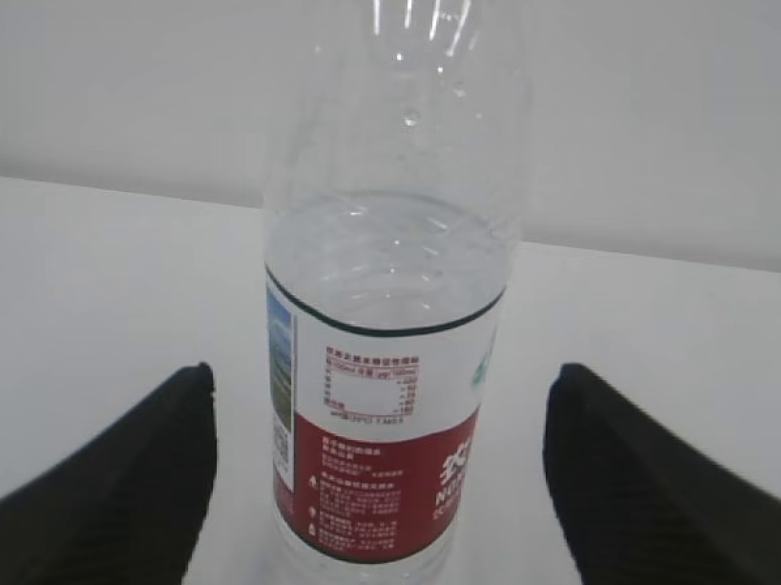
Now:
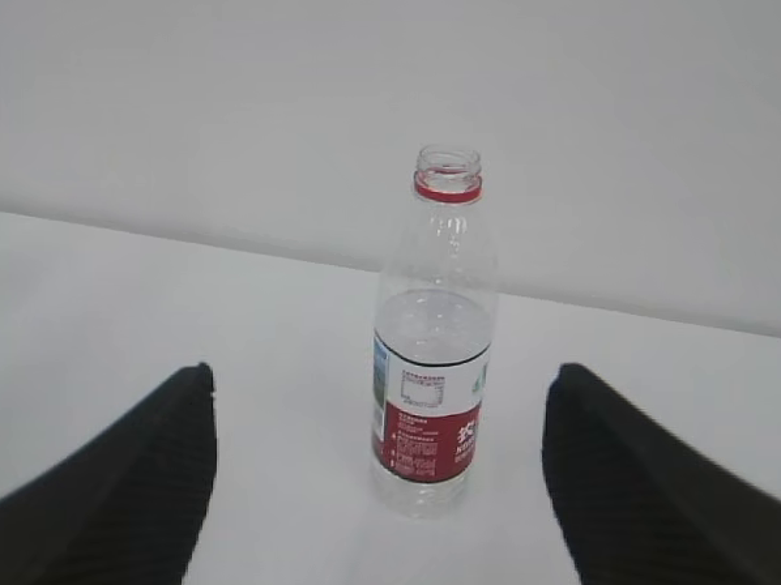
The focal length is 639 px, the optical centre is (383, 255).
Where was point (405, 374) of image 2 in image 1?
[333, 355]
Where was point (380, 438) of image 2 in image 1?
[288, 484]
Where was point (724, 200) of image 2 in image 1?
[776, 92]
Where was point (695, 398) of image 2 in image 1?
[759, 374]
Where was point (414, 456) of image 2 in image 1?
[355, 518]
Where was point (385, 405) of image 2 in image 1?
[294, 422]
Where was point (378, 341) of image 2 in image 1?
[273, 289]
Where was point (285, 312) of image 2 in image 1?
[144, 275]
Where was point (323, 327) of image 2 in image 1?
[203, 294]
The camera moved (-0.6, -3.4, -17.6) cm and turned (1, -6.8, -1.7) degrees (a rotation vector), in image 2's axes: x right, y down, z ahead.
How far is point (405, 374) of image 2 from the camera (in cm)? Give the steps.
Same point in image 1: (333, 355)
Lens distortion: small
Without the rotation = (333, 355) rotated by (-1, 6.8, 1.7) degrees = (406, 366)
Disparity in y = 366 - 374 = -8 px, too small to triangulate
Depth ≈ 32.6 cm
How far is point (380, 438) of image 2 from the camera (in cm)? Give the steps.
Same point in image 1: (288, 484)
Lens distortion: small
Without the rotation = (288, 484) rotated by (-1, 6.8, 1.7) degrees = (357, 492)
Disparity in y = 492 - 438 = 54 px
Pixels from centre = 492 - 255 = 237 px
Depth = (focal length × move down - pixels from centre × move ahead) / disparity = (639 × (-3.4) - 237 × (-17.6)) / 54 = (-2172.6 - (-4171.2)) / 54 = 1998.6 / 54 = 37.0 cm
